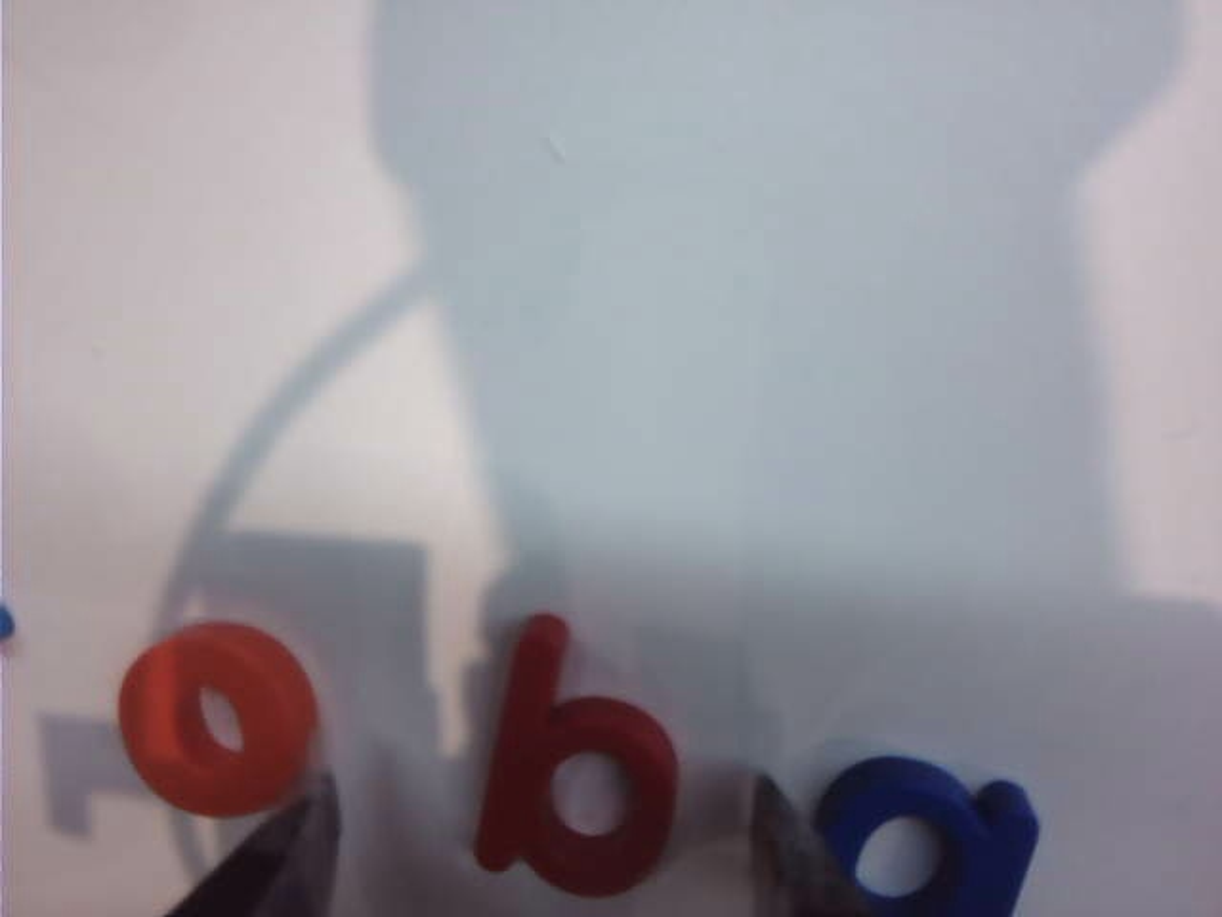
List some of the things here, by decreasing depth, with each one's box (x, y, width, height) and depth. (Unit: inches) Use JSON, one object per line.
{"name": "red letter b", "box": [475, 615, 203, 281], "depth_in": 4.1}
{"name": "blue plastic letter", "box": [815, 757, 224, 160], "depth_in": 3.9}

